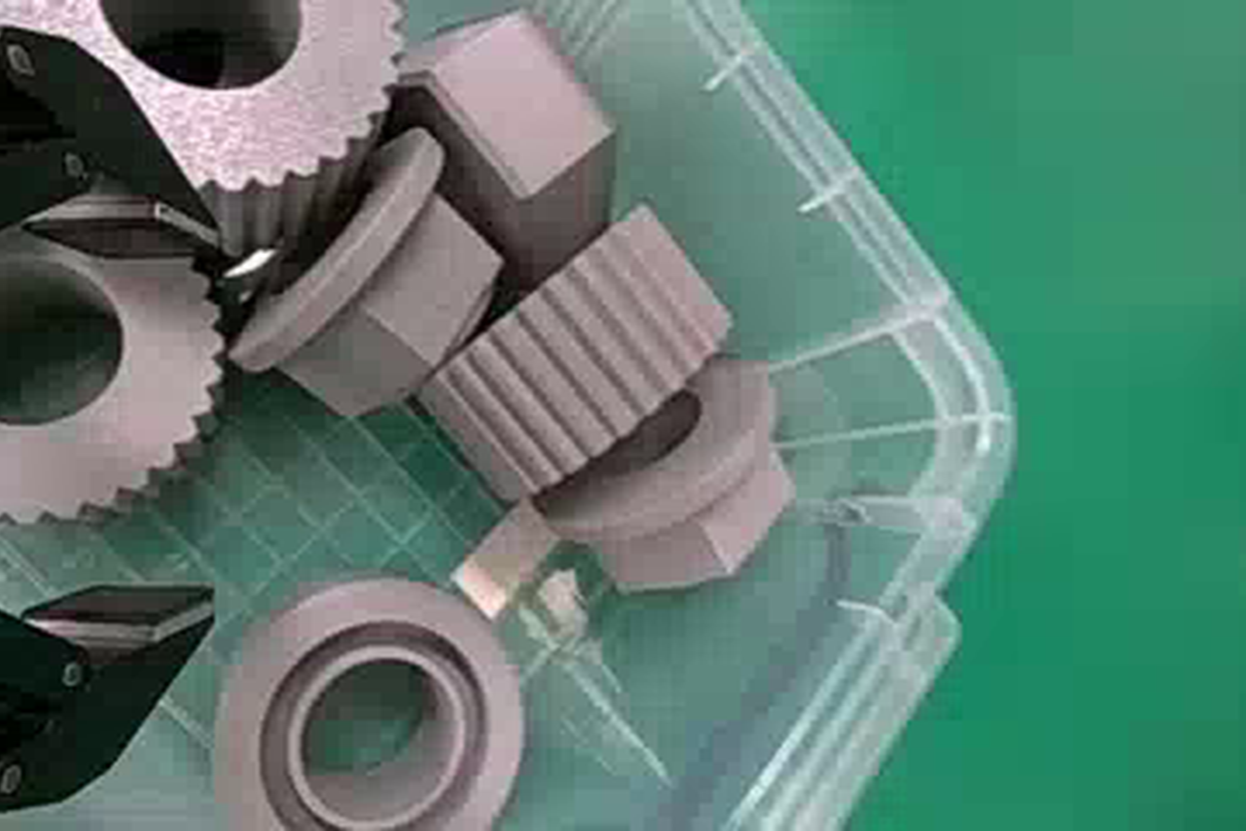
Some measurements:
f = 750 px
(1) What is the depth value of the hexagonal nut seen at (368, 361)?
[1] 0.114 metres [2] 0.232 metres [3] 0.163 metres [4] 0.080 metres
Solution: 2
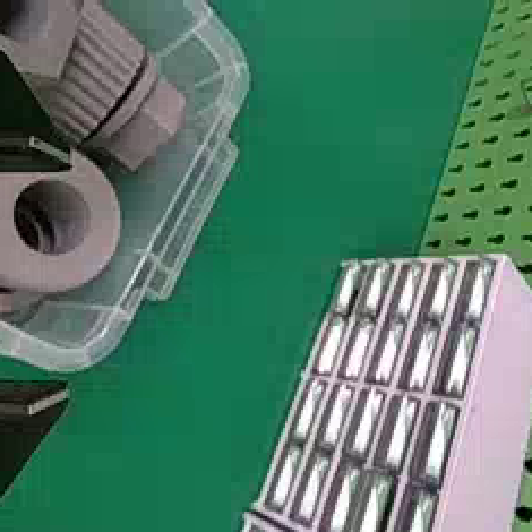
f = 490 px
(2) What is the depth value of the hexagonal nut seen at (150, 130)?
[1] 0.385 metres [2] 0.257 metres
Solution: 1
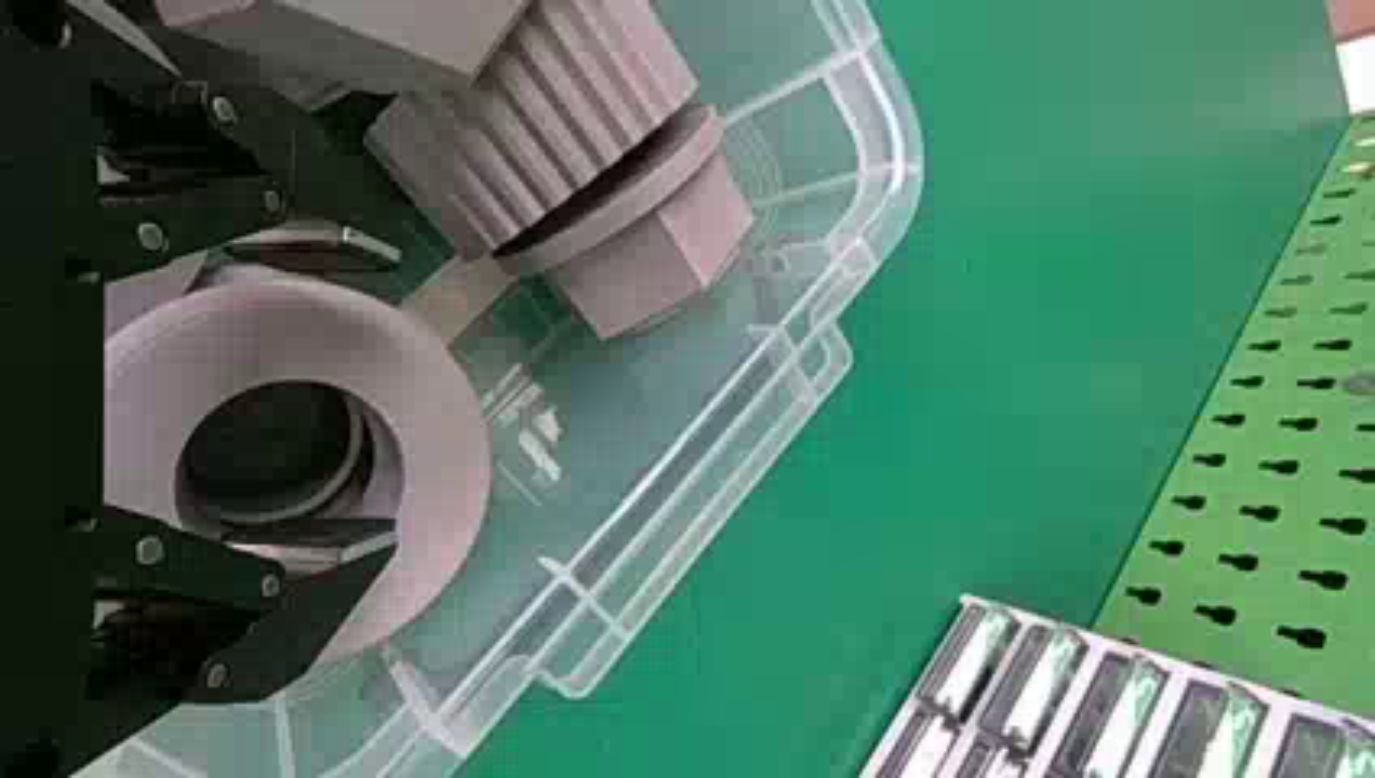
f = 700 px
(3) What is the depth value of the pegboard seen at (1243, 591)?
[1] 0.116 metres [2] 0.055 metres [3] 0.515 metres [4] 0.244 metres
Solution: 3
